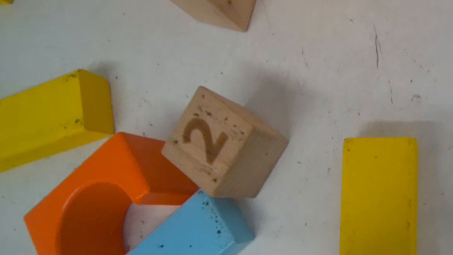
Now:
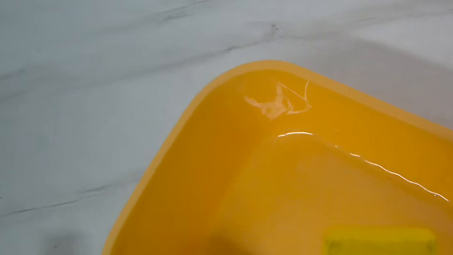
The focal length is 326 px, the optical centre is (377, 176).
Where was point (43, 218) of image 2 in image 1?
out of view
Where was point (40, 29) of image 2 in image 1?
out of view
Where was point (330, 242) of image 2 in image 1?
moved
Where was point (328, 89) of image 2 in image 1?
out of view
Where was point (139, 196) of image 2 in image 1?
out of view
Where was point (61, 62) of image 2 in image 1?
out of view
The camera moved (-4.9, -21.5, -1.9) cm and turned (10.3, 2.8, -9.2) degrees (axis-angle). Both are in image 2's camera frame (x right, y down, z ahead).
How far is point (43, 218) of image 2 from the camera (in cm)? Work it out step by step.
Same point in image 1: out of view, so can't triangulate
Estimated depth: about 25.5 cm
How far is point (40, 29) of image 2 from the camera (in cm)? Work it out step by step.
Same point in image 1: out of view, so can't triangulate
Estimated depth: about 30.7 cm
